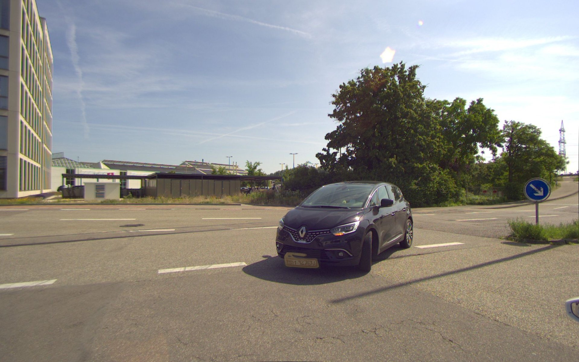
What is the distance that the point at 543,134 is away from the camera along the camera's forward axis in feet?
119

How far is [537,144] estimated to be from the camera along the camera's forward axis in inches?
1386

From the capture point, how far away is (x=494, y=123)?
1412 inches

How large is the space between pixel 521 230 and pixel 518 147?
37.2m

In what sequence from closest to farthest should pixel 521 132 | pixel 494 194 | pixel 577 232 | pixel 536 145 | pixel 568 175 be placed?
pixel 577 232 < pixel 494 194 < pixel 536 145 < pixel 521 132 < pixel 568 175

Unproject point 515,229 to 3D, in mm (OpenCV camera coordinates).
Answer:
(6081, 1218, 8084)

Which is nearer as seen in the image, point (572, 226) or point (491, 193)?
point (572, 226)

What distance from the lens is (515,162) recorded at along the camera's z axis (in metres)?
37.6

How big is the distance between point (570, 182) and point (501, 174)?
23.3 meters

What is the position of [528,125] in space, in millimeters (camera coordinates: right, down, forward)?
(29123, -6863, 36576)

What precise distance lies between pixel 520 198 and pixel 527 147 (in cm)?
874

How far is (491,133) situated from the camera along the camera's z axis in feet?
122

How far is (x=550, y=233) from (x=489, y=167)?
66155mm

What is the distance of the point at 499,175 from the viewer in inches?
1449

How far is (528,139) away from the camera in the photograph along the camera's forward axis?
36674mm

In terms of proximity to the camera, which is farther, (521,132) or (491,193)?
(521,132)

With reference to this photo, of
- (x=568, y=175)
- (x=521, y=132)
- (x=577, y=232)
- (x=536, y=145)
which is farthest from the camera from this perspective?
(x=568, y=175)

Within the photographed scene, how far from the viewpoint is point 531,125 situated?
3594 centimetres

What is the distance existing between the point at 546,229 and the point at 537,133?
35.7 meters

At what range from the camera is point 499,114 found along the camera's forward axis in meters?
39.7

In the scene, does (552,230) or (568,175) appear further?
(568,175)

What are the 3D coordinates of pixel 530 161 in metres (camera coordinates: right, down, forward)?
(29.16, -2.51, 36.26)

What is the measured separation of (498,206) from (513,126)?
86.2 feet
